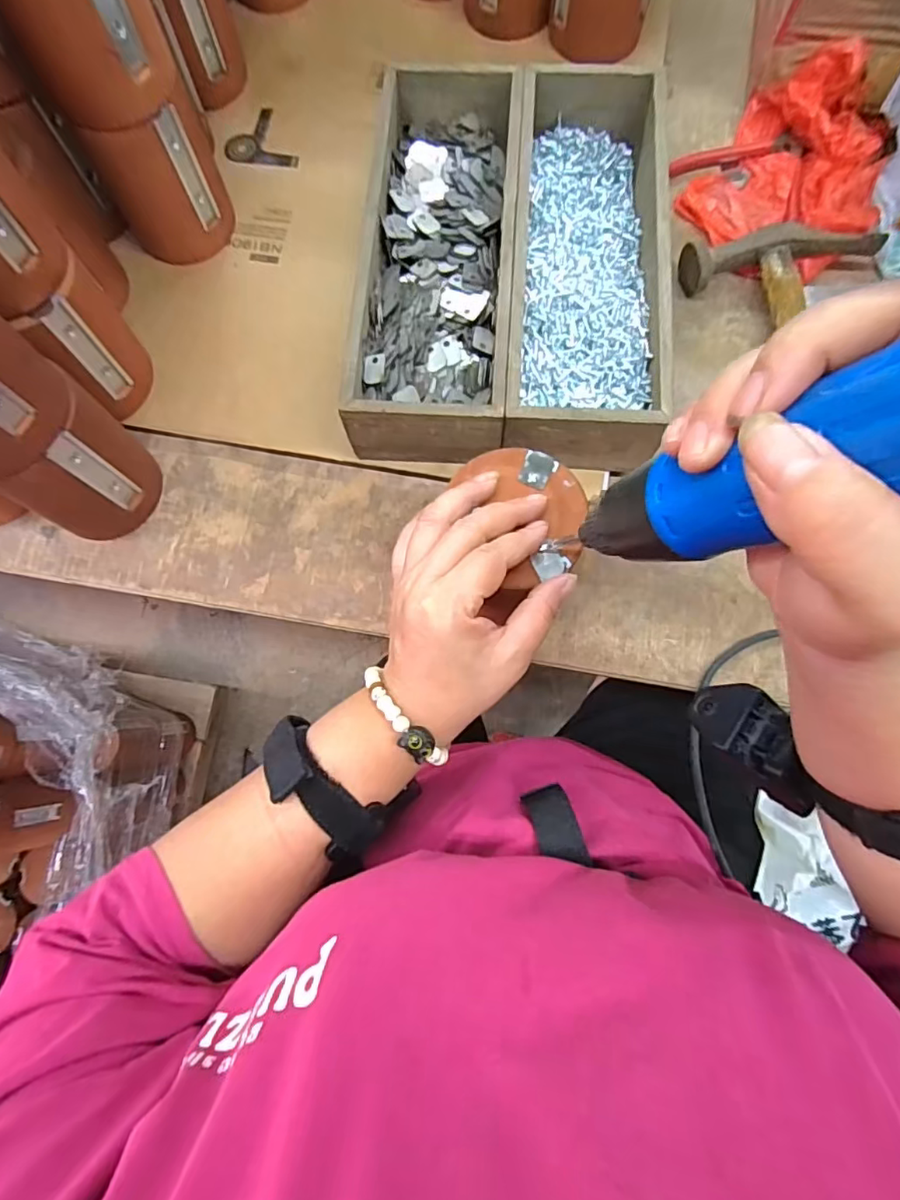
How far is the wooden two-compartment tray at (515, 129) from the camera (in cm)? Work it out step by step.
Edge pixels: (581, 66), (581, 471)
Physical size ≈ 28.6 cm
Size in pixels = 471 - 66 = 405 px
Focal length ≈ 560 px
Depth = focal length × physical size / size in pixels = 560 × 28.6 / 405 = 39.5 cm
